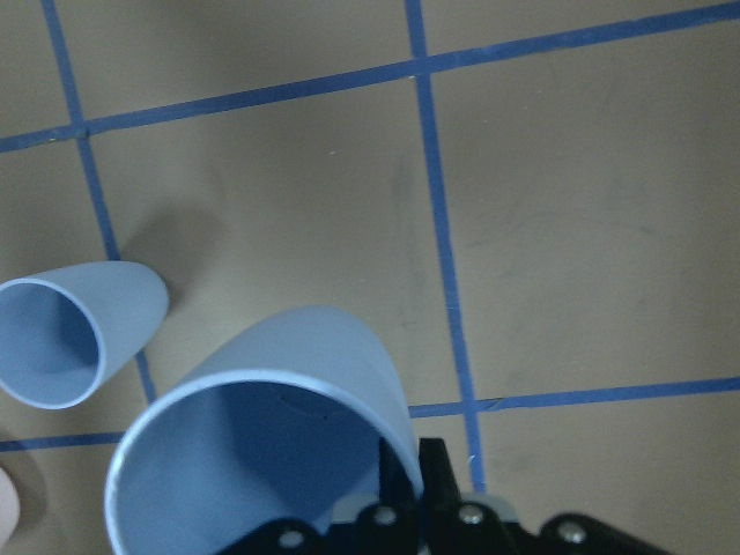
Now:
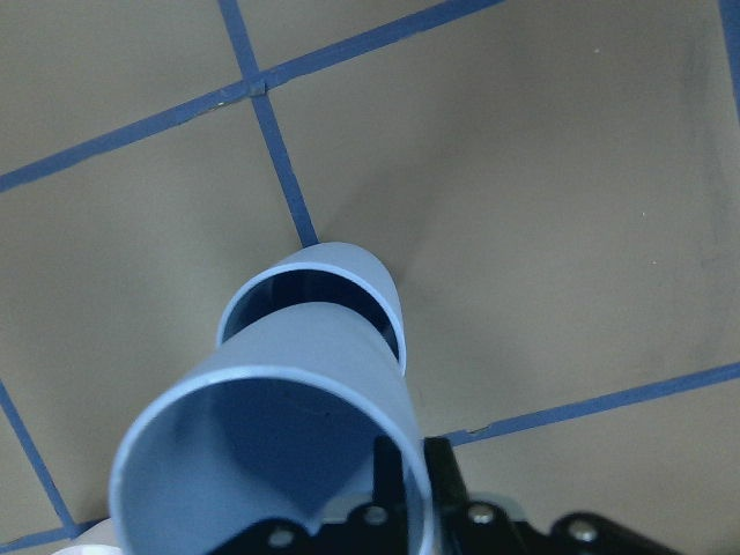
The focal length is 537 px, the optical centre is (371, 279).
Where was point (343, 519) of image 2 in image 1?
on the gripper
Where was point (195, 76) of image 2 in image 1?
[35, 115]
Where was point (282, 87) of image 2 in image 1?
[100, 135]
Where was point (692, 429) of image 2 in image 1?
hidden
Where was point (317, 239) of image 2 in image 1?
[118, 255]
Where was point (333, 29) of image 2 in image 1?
[140, 99]
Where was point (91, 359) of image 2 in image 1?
out of view
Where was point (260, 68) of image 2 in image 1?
[85, 118]
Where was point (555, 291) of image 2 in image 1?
hidden
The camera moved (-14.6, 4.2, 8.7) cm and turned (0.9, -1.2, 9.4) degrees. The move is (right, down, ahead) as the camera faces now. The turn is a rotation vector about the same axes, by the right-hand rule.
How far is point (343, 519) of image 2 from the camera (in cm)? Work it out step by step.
Match in image 1: it moves with the camera, so can't triangulate
Estimated depth ~ 11.9 cm
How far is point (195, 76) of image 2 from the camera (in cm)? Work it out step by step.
Match in image 1: (35, 115)
Lens distortion: small
Corrected for the turn = (35, 115) rotated by (-0.9, 1.2, -9.4) degrees = (31, 181)
Parallax in x = 31 - 195 = -164 px
Pixels from centre = 31 - 371 = -340 px
Depth = (focal length * move right - pixels from centre * move ahead) / parallax = (537 * (-14.6) - (-340) * 8.7) / (-164) = (-7840.2 - (-2958)) / (-164) = -4882.2 / (-164) = 29.8 cm
